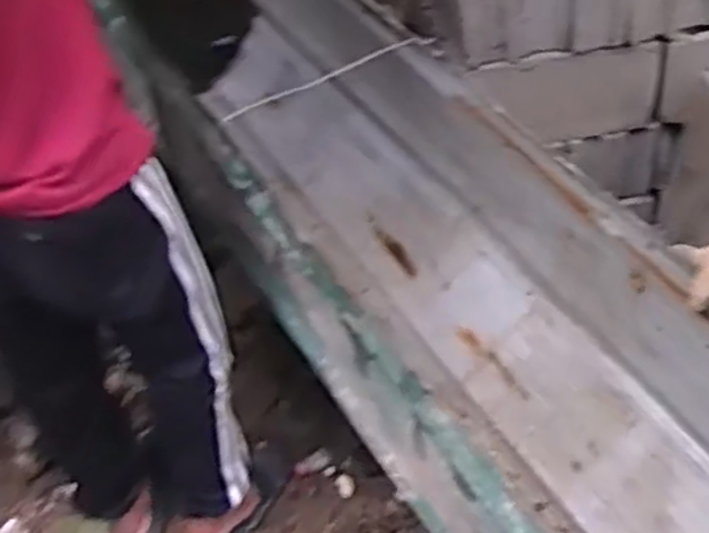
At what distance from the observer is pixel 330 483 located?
5.155ft

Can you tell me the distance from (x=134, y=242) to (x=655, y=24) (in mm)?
893

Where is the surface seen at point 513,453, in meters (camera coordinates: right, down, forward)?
(0.268, 0.301, 1.304)

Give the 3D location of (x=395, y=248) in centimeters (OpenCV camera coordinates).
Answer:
(8.6, -4.0, 152.6)

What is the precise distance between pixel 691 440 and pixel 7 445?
1404 millimetres

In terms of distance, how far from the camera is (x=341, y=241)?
1569 mm

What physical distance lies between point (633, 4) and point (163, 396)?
1.012m

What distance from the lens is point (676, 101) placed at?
135.7 centimetres

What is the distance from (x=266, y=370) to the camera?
1719 millimetres

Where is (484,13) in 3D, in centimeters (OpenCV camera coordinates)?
(21.2, -41.4, 122.1)

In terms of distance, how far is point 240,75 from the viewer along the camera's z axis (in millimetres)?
1828

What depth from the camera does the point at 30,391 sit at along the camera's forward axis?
1.290 m

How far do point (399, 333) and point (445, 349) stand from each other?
0.314 ft

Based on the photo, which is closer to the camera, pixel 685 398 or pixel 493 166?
pixel 685 398

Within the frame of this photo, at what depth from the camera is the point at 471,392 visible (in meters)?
1.362

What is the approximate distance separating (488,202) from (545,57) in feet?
0.917

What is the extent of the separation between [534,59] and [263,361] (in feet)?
2.768

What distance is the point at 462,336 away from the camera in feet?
4.605

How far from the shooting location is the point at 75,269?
1.020 metres

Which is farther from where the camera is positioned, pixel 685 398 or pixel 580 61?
pixel 580 61
